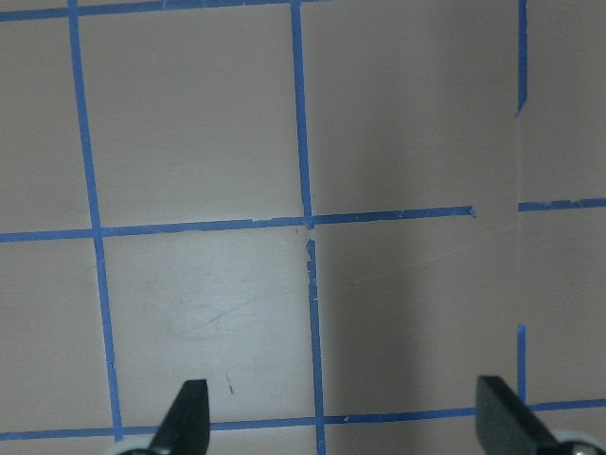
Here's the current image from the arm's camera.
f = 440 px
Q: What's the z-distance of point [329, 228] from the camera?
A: 49.4 centimeters.
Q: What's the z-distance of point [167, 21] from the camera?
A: 46.5 centimeters.
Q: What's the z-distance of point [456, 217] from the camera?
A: 49.3 centimeters.
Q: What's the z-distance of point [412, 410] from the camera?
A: 52.1 centimeters.
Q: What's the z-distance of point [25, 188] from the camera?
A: 48.7 centimeters.
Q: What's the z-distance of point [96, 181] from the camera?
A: 48.6 centimeters.
